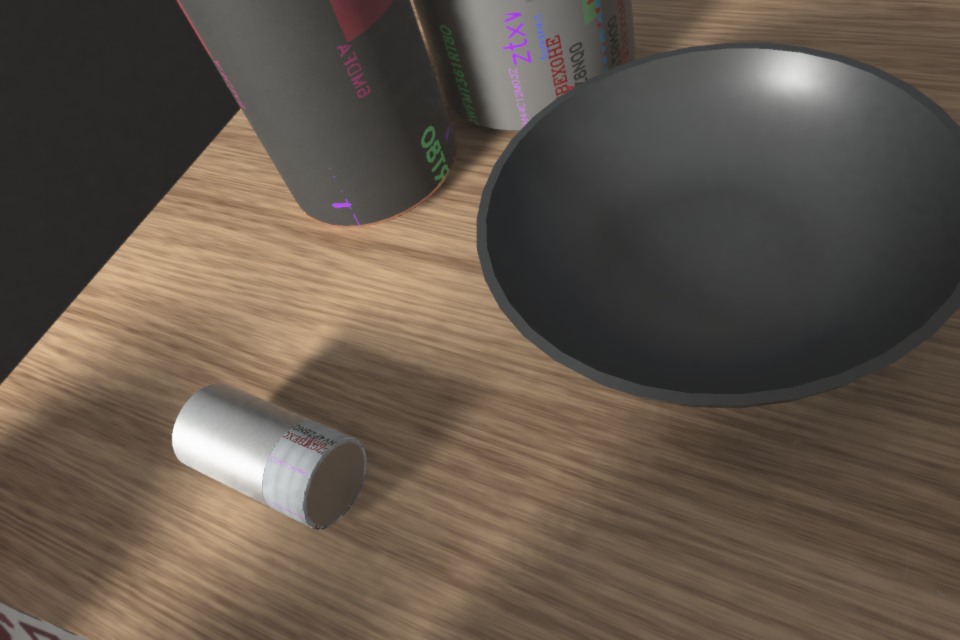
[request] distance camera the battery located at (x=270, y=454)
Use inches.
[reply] 8.1
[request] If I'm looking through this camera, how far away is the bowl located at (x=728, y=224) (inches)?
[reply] 9.5
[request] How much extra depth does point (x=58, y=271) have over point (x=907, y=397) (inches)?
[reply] 10.8
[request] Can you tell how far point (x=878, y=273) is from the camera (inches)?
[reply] 8.4
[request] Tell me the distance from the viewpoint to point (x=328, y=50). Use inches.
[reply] 8.9
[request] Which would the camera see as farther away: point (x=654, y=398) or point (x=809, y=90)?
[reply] point (x=809, y=90)
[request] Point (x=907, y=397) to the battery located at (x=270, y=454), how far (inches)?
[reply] 6.5
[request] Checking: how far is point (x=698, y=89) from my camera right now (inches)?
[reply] 10.1
